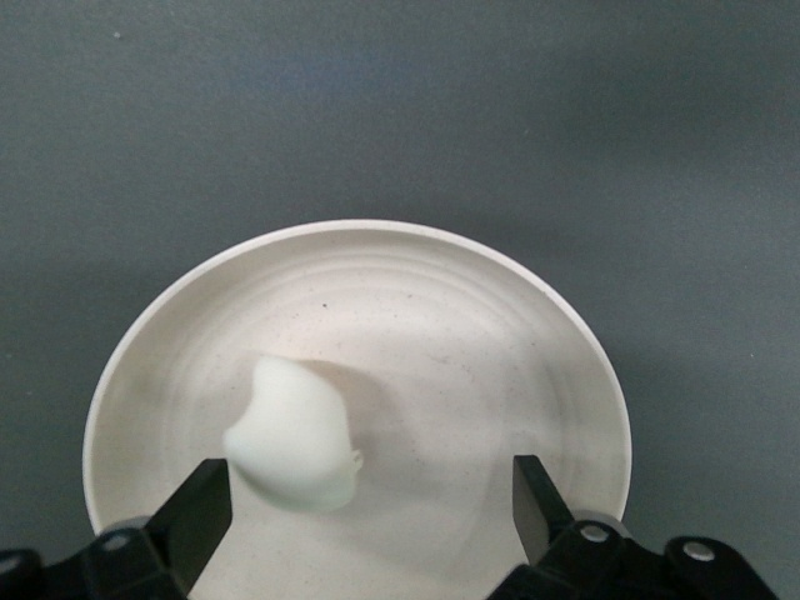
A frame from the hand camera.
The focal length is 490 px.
Operator: Report the depth value at the plate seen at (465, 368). (Unit: millimetres) A rough figure will do.
Robot: Approximately 193 millimeters
Operator: Tell me if the tool tip is pointed at the plate with no more than 27 millimeters of miss.
Robot: Nope
